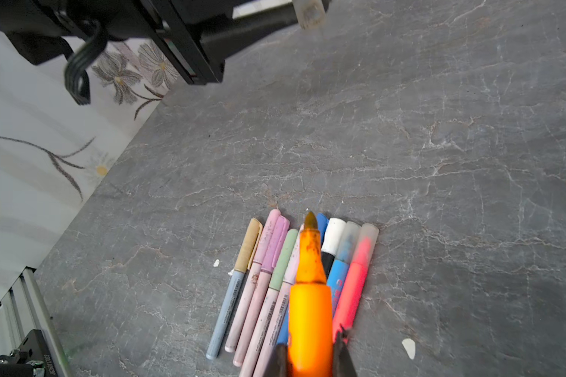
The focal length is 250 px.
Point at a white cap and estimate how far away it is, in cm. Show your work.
Pixel: (335, 227)
Endpoints: (327, 252), (338, 218)
Apparent size = √((338 − 327)² + (252 − 218)²) = 36 px
Real size ≈ 3.1 cm
Depth = focal length × real size ÷ apparent size = 250 × 3.1 ÷ 36 = 21.5 cm
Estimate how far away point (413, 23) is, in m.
0.326
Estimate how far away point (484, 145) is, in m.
0.219
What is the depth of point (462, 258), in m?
0.189
